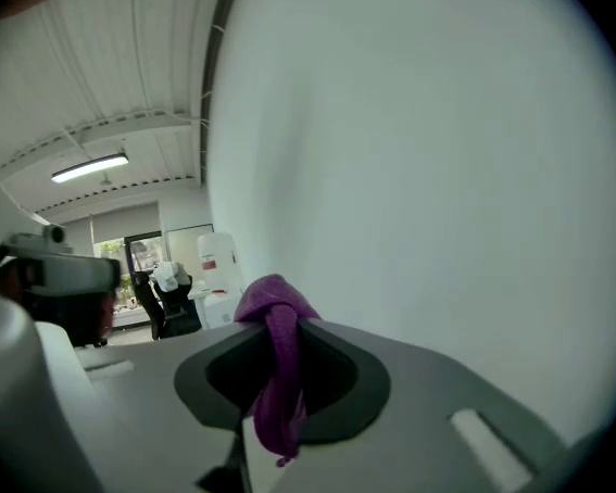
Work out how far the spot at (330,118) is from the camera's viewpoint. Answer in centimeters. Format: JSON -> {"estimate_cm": 21.9}
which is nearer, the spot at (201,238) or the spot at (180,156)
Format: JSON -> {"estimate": "spot at (201,238)"}
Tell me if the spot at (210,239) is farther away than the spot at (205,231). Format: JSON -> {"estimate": false}
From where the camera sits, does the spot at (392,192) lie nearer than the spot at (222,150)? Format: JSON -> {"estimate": true}
